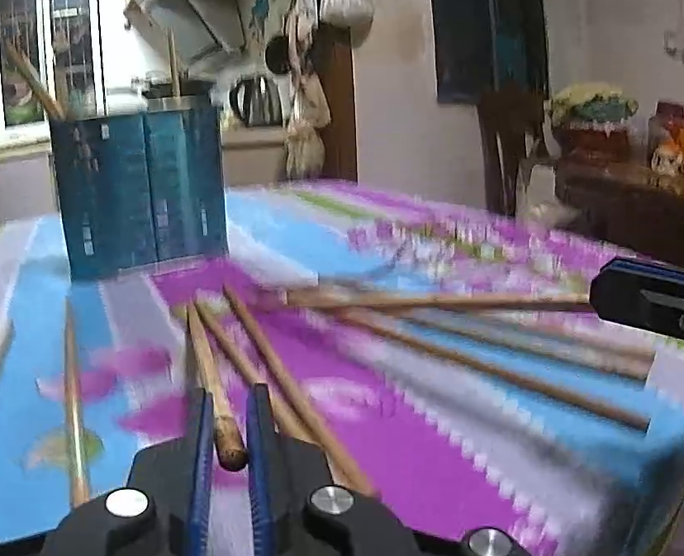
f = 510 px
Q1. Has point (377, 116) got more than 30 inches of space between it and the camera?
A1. yes

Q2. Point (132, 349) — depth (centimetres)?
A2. 26.3 centimetres

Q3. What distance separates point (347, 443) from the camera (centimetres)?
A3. 19.2 centimetres

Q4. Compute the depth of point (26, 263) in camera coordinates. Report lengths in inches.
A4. 16.7 inches

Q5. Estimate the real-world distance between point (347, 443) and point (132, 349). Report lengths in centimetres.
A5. 14.1 centimetres

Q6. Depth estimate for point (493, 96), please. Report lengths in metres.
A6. 1.806 metres

